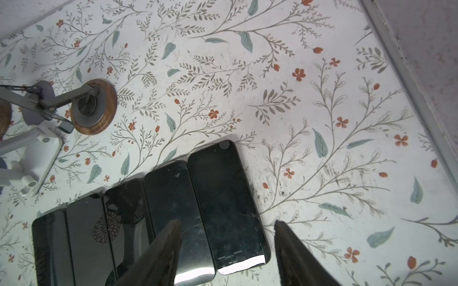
Input: Someone facing the camera is told to glance toward the wooden disc @ (93, 130). With 12 o'clock straight ahead, should they glance nearer 9 o'clock or 3 o'clock?
Output: 3 o'clock.
Input: To guard the phone @ (239, 246) against a sideways collision with the wooden disc @ (93, 130), on which side of the phone @ (239, 246) should a bumper go, right or left?
Output: Left.
Input: In top-left-origin pixel coordinates, is the y of the wooden disc @ (93, 130) minus the y of the phone @ (239, 246) positive or negative?
Output: Negative.
